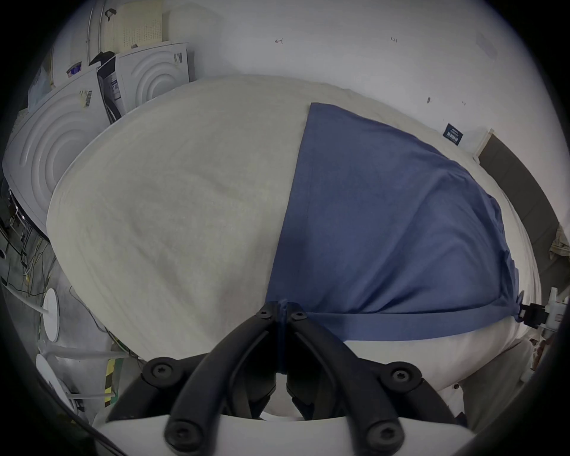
Tell me the distance between the camera and the point at (x=298, y=173).
(A) 187 mm
(B) 107 mm
(C) 326 mm
A
Tell me the distance between the camera and the point at (x=387, y=213).
(A) 64 mm
(B) 105 mm
(C) 173 mm
(D) 39 mm
C
Tell me the distance between the camera and the point at (x=296, y=236).
(A) 146 mm
(B) 92 mm
(C) 57 mm
A
Tell me the distance between the camera and the point at (x=338, y=344).
(A) 60 mm
(B) 208 mm
(C) 112 mm
(D) 33 mm
A
Tell me the distance between the camera and the point at (x=289, y=202).
(A) 162 mm
(B) 353 mm
A
Tell me the distance between the camera and the point at (x=326, y=281).
(A) 129 mm
(B) 46 mm
(C) 77 mm
A
How far back from the lens is the point at (x=158, y=139)?
(A) 425 mm
(B) 828 mm
(C) 112 mm
(D) 219 mm
D
Find the real distance, not the image one, between the point at (x=338, y=344) and the point at (x=387, y=213).
(A) 115 mm
(B) 163 mm
B
